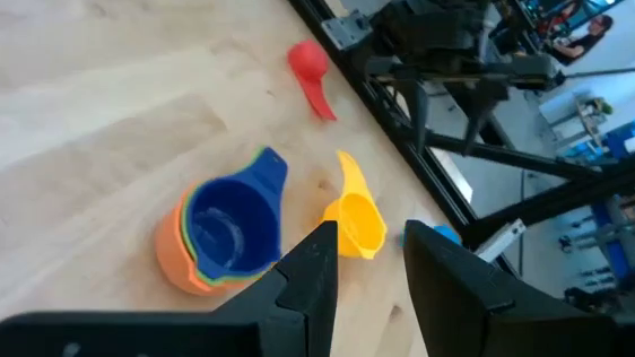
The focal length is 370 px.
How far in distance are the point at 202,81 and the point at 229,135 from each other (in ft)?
0.209

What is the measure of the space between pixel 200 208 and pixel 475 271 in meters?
0.249

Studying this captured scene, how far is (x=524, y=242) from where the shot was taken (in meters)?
3.297

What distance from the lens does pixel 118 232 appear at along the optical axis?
270mm

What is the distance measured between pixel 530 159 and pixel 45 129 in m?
0.580

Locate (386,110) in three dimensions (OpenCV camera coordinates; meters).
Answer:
(0.116, -0.114, 0.606)

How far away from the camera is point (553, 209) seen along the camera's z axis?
1.796 ft

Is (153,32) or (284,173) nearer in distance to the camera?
(284,173)

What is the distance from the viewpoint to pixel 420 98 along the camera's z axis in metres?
0.388

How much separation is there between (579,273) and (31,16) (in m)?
5.026

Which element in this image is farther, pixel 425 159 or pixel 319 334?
pixel 425 159

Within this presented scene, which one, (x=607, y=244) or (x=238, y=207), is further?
(x=607, y=244)

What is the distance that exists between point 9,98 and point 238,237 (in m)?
0.186

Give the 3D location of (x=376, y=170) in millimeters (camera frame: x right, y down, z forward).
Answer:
(90, -13, 547)

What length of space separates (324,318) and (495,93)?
0.329 meters

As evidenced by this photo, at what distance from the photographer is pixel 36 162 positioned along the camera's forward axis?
0.837 ft

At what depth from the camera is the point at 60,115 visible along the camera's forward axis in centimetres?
27.8

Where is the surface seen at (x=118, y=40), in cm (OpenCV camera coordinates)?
(-18.1, -12.6, 34.0)

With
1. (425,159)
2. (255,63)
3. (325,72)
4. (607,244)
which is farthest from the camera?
(607,244)

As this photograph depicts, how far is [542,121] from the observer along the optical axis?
5.108m

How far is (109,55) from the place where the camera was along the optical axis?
0.327 meters

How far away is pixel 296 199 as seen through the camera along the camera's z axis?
40.8 cm

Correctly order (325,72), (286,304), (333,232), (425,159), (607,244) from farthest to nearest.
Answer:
(607,244), (425,159), (325,72), (333,232), (286,304)
